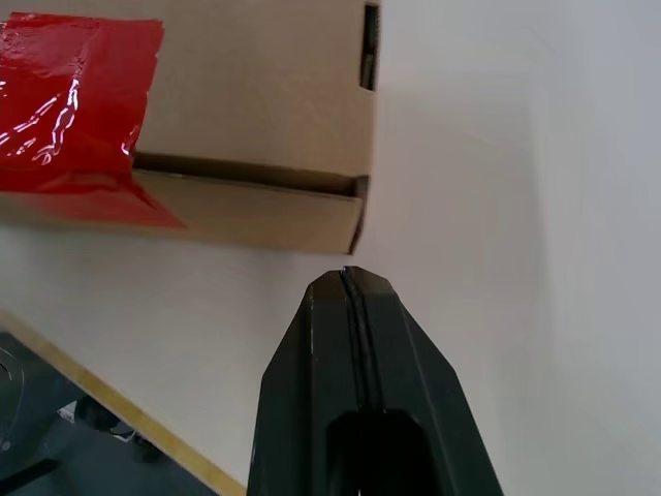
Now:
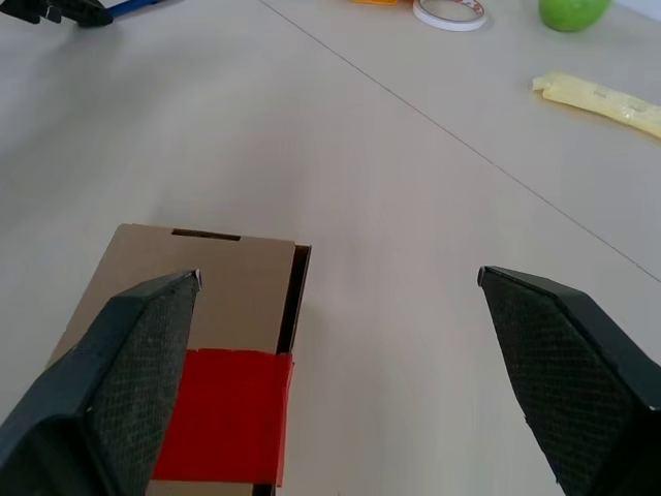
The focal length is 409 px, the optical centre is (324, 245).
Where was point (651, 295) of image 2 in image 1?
out of view
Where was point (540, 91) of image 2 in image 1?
out of view
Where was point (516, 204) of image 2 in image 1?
out of view
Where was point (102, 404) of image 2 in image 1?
on the gripper
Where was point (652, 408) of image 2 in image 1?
on the gripper
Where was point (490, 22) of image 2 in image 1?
out of view
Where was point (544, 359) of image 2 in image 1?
on the gripper
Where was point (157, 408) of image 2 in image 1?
on the gripper
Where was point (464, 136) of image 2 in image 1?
out of view
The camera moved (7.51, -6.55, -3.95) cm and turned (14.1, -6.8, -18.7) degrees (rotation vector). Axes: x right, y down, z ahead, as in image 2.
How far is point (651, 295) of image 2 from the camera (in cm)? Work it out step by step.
Match in image 1: out of view, so can't triangulate
Depth by eye ≈ 26.8 cm
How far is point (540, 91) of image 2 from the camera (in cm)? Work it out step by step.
Match in image 1: out of view, so can't triangulate
Depth by eye ≈ 41.0 cm
